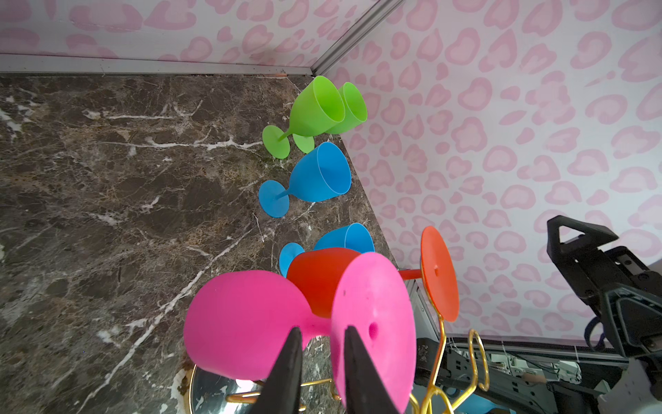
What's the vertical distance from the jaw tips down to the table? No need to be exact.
30 cm

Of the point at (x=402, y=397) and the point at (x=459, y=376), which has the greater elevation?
The point at (x=402, y=397)

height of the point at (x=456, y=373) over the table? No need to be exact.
18 cm

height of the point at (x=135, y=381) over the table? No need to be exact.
0 cm

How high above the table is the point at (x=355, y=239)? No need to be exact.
14 cm

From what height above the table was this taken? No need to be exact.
38 cm

